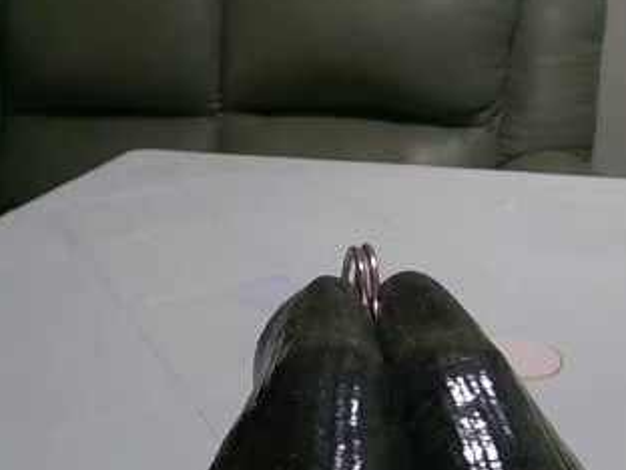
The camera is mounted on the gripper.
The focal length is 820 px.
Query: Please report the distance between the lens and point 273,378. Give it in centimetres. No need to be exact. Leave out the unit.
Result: 7
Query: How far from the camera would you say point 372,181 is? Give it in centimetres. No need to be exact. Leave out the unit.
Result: 81
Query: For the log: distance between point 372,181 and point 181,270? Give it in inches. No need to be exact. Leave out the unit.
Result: 13
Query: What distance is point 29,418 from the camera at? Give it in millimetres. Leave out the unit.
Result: 345
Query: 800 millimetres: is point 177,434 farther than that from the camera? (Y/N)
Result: N
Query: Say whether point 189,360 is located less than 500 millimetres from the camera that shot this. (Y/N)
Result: Y
